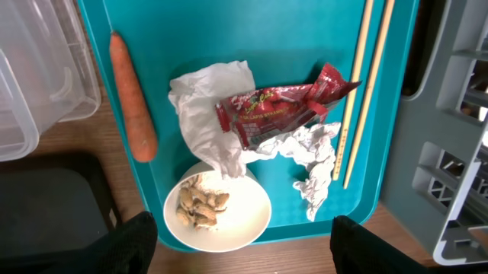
Is the carrot at (139, 128) on the left or right of the gripper as seen in the photo?
a) left
b) right
a
Is my hand nearer to the shiny red snack wrapper at (261, 113) or to the teal tray at (290, 35)?
a) the teal tray
b) the shiny red snack wrapper
b
How far should I advance the hand so its fingertips are level with the carrot at (139, 128)?
a) 8.4 cm
b) 28.1 cm
c) 15.4 cm
c
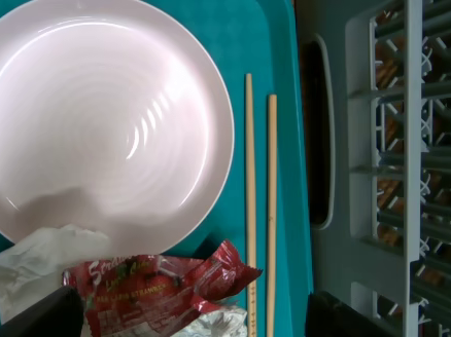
Is the white tissue at (24, 270) on the left or right of the gripper as seen in the photo?
a) left
b) right
a
How far should I advance the hand so its fingertips are level with the shiny red snack wrapper at (147, 293)?
a) 6.6 cm
b) 4.1 cm
c) 2.6 cm
d) 10.5 cm
d
